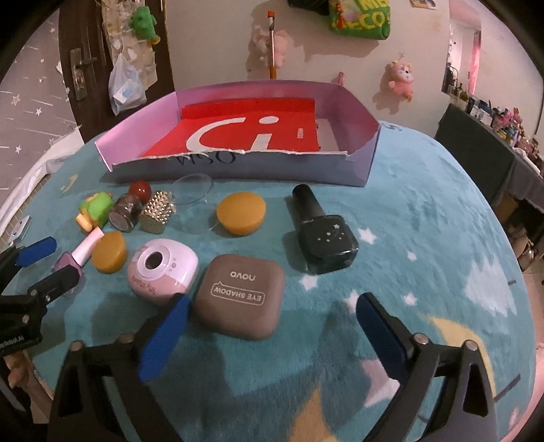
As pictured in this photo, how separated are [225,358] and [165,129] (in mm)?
372

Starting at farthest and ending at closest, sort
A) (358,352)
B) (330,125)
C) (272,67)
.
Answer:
(272,67) → (330,125) → (358,352)

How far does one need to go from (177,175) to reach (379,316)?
8.58 inches

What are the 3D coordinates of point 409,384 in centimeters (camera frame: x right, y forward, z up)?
(4.2, 4.1, -4.5)

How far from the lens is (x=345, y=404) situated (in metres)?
0.08

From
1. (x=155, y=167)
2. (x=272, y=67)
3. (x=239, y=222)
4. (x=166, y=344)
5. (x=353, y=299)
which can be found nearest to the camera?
(x=166, y=344)

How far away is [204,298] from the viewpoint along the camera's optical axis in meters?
0.11

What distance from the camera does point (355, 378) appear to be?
90 mm

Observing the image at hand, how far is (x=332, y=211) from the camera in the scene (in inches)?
6.74

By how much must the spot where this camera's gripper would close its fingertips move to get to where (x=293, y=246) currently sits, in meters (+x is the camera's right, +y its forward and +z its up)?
(0.014, 0.020, 0.029)

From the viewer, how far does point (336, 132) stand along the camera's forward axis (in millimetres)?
278

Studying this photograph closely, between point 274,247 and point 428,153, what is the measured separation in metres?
0.32

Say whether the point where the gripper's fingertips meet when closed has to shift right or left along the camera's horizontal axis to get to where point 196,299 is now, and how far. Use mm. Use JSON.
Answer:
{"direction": "left", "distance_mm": 44}

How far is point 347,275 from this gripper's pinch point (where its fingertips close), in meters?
0.05

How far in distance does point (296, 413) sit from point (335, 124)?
36.3 cm

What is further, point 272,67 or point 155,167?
point 272,67

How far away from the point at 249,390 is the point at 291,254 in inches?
3.68

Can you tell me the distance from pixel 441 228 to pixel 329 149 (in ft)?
0.54

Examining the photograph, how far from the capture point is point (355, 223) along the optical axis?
162mm

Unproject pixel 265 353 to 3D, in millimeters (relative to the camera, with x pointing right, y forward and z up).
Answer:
(-4, 103, -66)

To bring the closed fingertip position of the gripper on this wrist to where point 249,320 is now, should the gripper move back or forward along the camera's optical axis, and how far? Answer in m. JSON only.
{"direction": "back", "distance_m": 0.029}

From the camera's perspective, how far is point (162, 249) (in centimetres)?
12.1

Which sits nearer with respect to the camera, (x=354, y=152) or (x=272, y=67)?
(x=354, y=152)

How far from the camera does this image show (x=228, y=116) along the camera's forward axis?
32.7 centimetres

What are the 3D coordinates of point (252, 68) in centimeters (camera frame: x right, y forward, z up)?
(-11.9, 93.5, 98.7)

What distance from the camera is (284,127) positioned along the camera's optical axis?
284 millimetres

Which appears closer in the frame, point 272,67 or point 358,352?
point 358,352
